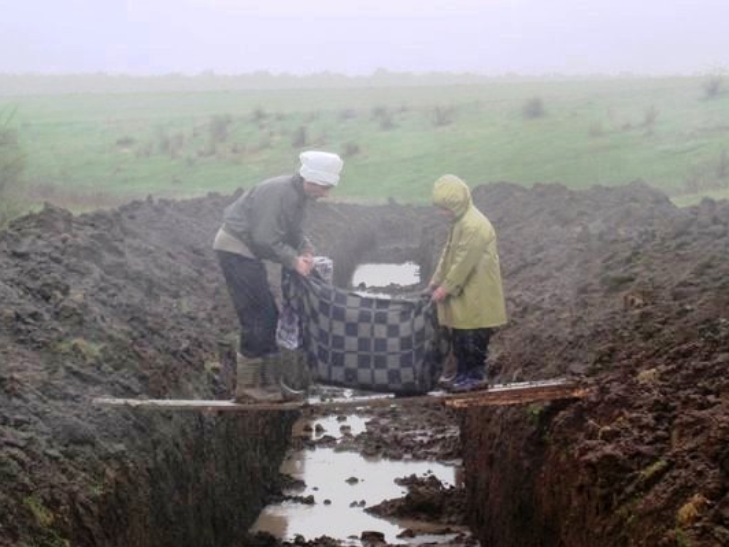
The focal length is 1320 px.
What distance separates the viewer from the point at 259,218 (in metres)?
11.2

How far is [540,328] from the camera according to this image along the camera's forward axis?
614 inches

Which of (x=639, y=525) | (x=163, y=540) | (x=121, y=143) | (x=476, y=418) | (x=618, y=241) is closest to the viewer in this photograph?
(x=639, y=525)

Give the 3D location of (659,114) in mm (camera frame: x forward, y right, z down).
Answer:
(63426, 14209, -7648)

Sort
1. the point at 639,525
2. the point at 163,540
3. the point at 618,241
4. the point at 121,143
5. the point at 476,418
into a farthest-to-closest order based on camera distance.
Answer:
the point at 121,143, the point at 618,241, the point at 476,418, the point at 163,540, the point at 639,525

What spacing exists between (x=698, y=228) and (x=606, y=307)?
3968mm

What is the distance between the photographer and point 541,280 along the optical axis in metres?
20.5

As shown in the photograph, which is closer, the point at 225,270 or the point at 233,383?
the point at 225,270

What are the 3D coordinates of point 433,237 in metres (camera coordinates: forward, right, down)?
(34.05, 1.79, -0.92)

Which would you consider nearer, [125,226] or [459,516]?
[459,516]

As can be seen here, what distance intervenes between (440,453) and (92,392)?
23.7ft

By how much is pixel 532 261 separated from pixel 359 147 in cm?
3893

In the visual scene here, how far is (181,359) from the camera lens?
47.7 feet

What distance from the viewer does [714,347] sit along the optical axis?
10.2 m

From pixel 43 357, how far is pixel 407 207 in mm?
34909

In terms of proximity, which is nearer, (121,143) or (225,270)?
(225,270)

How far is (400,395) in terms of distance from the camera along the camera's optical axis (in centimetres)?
1144

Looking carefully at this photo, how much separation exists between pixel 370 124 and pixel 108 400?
59.8 m

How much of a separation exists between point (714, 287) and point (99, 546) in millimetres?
6488

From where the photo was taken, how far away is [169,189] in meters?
50.9

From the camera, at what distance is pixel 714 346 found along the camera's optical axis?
33.5ft

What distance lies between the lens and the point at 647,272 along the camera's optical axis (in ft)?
52.1

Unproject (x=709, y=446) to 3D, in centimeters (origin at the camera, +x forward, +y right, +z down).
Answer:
(821, 214, 107)
